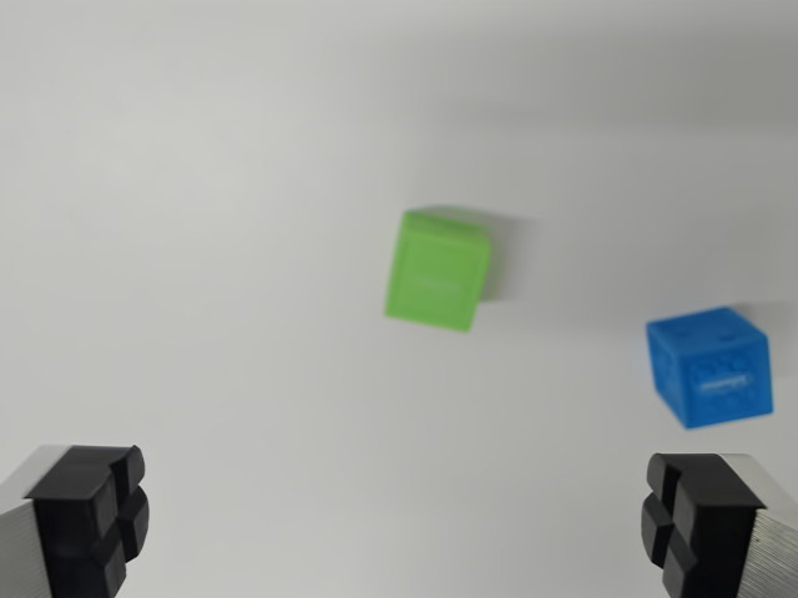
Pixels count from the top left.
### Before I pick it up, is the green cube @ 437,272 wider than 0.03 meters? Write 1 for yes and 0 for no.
1

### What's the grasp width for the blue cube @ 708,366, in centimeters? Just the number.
7.2

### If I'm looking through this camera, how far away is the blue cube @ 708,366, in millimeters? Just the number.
383

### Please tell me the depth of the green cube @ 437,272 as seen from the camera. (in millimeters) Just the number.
371

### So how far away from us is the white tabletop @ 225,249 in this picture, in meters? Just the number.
0.425

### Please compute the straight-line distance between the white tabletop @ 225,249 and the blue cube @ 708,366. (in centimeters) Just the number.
31.6

